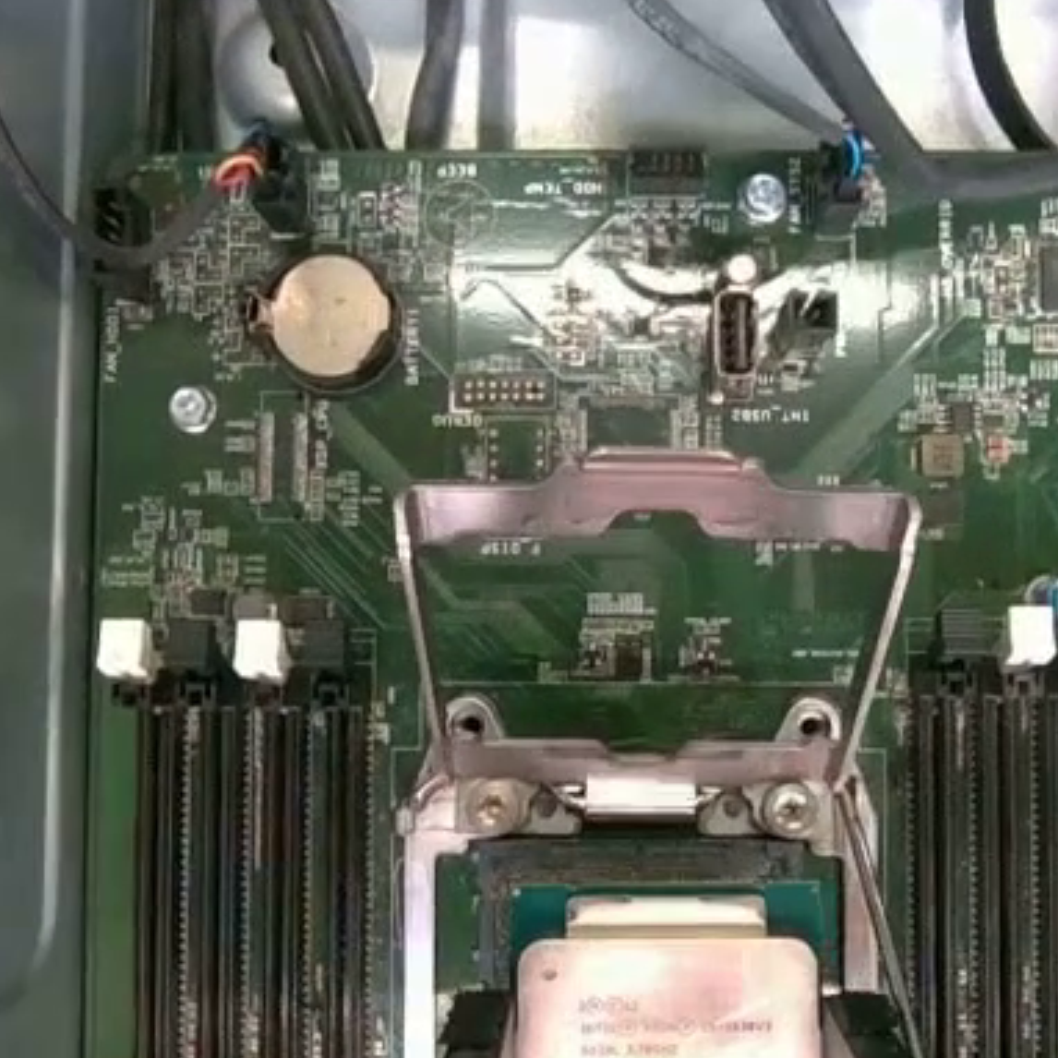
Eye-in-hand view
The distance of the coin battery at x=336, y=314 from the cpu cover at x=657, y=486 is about 81 millimetres.
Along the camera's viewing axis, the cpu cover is 123 millimetres out.
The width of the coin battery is 24 millimetres.
